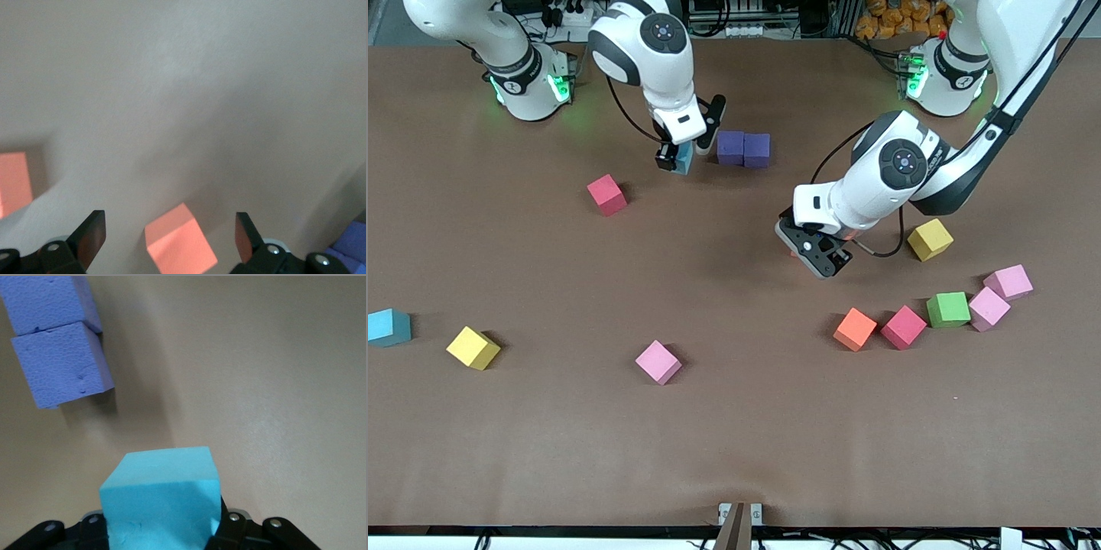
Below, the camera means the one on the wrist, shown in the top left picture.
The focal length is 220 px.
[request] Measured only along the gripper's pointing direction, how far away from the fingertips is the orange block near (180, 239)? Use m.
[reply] 0.071 m
